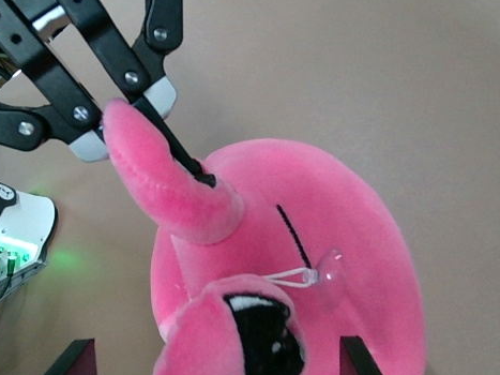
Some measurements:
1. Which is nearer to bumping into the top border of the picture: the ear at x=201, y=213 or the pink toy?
The ear.
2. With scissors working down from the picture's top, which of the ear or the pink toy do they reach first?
The ear.
